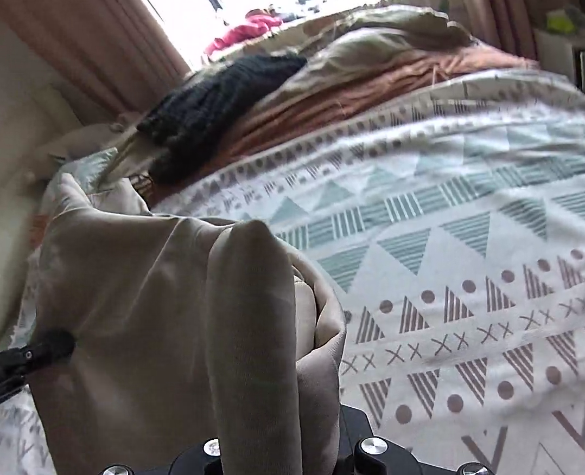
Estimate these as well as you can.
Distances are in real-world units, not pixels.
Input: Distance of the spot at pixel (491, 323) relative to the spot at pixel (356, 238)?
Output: About 8.2 inches.
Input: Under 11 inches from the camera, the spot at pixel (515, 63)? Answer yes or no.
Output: no
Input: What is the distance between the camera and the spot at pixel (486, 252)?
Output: 12.7 inches, roughly.
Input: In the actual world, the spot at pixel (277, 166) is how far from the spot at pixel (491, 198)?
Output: About 17.0 inches apart.
